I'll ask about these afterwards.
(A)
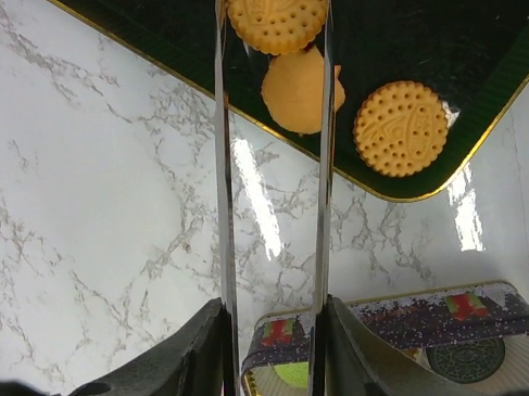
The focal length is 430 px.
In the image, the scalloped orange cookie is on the right.
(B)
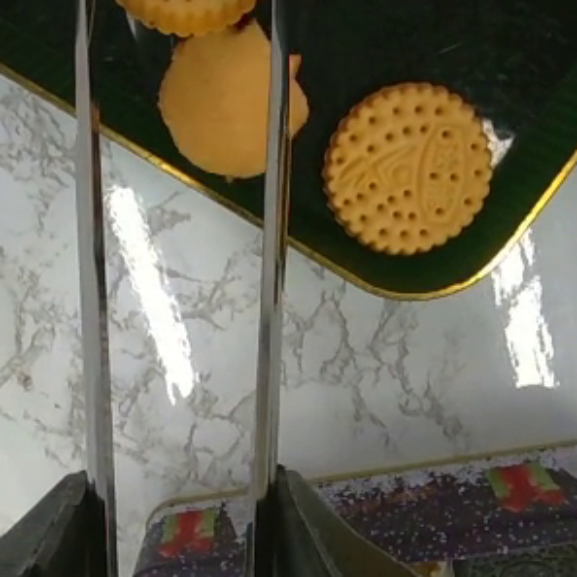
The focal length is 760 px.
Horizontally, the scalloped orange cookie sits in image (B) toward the right.
